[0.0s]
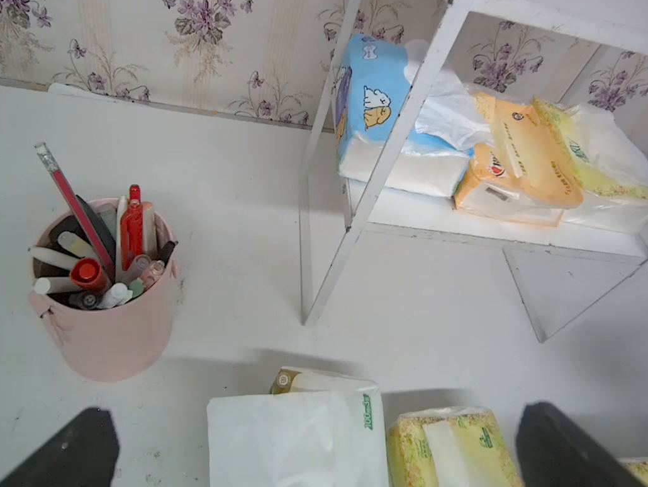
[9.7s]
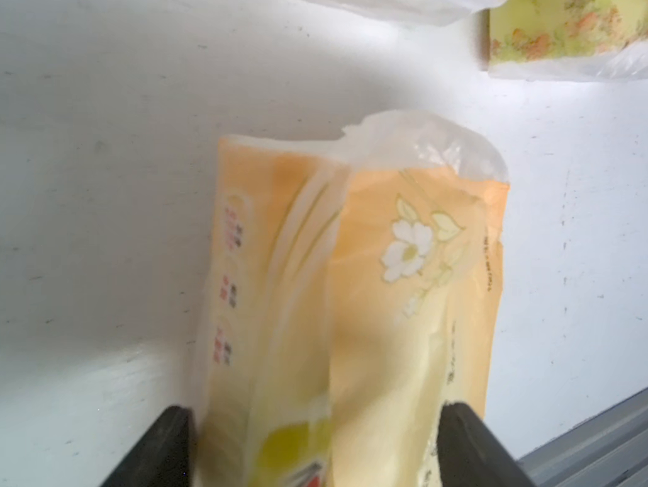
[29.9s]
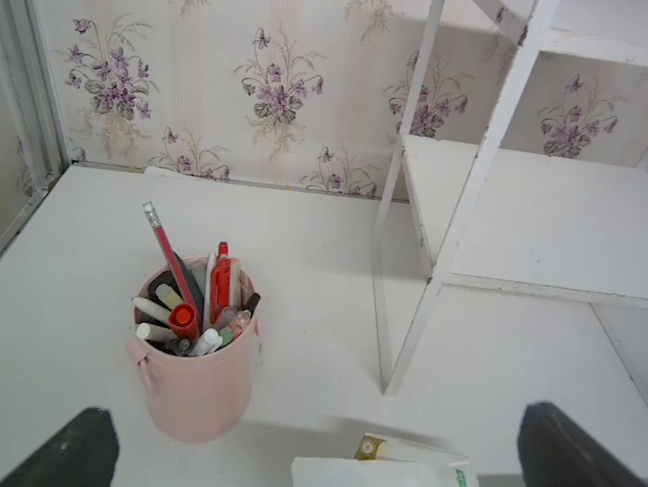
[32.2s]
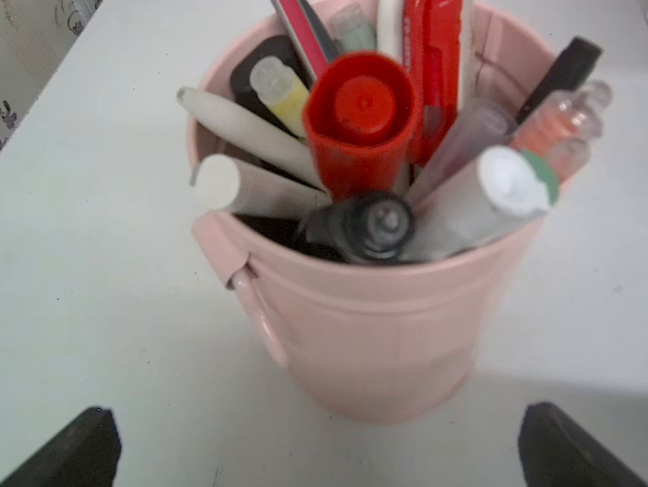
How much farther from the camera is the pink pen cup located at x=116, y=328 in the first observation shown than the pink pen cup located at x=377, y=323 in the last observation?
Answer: 204 mm
